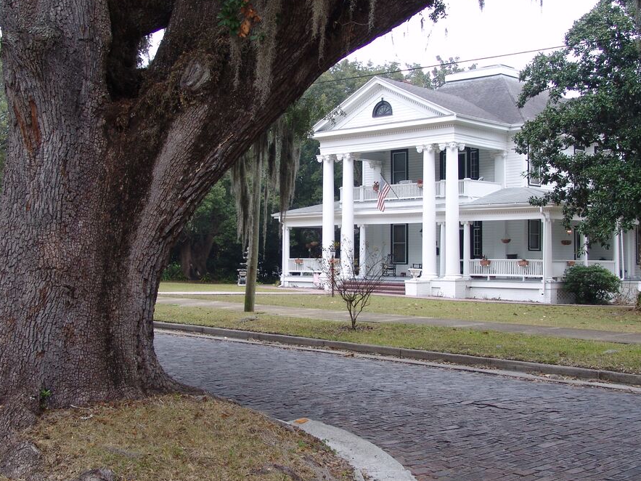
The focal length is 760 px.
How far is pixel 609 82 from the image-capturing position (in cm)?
2142

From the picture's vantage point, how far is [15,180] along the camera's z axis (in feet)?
18.9

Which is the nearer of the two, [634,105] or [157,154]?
[157,154]

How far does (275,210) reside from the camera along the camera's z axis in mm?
46564

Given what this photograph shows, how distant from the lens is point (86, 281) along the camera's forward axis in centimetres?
563

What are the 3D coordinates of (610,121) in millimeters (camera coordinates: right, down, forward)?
(8300, -3398, 21889)

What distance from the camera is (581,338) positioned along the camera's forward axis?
14152mm

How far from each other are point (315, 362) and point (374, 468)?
19.7 feet

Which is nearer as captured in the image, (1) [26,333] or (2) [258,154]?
(1) [26,333]

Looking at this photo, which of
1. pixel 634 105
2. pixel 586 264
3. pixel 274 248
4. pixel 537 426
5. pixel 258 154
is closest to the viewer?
pixel 537 426

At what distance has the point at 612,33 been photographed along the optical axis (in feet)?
70.3

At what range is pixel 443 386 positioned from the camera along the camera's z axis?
9.73 m

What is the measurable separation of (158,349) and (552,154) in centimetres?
1500

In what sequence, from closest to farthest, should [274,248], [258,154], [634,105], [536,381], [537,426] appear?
[537,426], [536,381], [258,154], [634,105], [274,248]

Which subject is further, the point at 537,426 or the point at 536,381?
the point at 536,381

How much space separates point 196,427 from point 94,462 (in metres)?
0.87

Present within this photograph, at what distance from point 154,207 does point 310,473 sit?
2.29 metres

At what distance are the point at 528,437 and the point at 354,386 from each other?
282 centimetres

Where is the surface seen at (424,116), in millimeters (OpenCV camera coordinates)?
(4141, -4944, 30309)

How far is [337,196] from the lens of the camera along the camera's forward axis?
4598 centimetres

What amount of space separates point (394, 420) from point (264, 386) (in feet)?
6.93

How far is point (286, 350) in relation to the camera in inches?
522

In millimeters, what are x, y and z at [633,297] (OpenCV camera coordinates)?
(11392, 2071, 28035)
